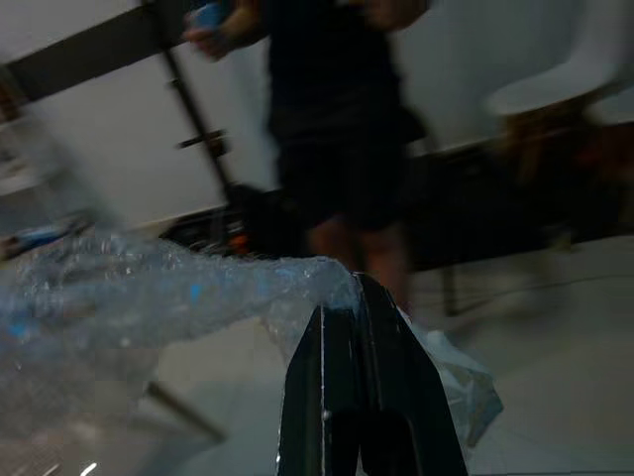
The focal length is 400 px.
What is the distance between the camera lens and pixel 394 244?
0.963 metres

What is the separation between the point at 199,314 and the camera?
0.387ft

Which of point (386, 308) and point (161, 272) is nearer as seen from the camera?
point (386, 308)

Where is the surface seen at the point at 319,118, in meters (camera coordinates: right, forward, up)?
(0.005, 0.889, 0.250)

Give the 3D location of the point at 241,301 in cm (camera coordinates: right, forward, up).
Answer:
(-2.2, 11.5, -2.0)

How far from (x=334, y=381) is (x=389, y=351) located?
13 mm

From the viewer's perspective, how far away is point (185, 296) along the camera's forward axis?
0.394 feet

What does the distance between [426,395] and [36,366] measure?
0.427 feet

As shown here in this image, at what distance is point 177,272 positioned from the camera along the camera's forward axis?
128 millimetres

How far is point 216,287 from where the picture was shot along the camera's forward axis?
0.390ft

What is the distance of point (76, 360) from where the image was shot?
130 mm

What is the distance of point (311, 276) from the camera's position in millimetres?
109

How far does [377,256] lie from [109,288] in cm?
86.2

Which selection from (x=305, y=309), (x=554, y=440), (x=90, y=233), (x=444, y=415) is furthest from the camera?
(x=554, y=440)

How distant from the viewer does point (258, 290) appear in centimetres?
11.4

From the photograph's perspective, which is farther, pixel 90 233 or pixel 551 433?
pixel 551 433

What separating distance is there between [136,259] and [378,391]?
10.5cm
